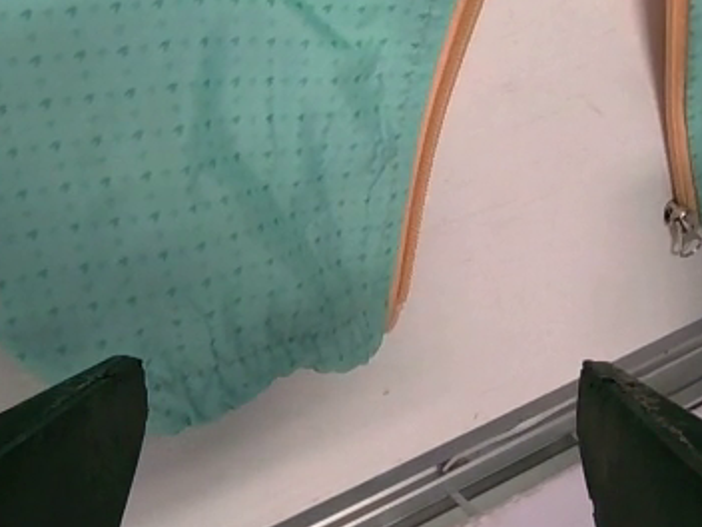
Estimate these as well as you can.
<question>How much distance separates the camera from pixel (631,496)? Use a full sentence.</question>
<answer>From where the picture was taken, pixel (631,496) is about 11.3 cm away.</answer>
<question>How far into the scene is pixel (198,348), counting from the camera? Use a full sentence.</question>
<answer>The depth of pixel (198,348) is 22.5 cm.</answer>
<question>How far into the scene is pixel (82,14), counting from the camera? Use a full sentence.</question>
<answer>The distance from the camera to pixel (82,14) is 19.0 cm.</answer>
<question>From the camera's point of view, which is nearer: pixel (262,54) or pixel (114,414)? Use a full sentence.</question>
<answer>Of pixel (114,414) and pixel (262,54), the one nearer the lens is pixel (114,414).</answer>
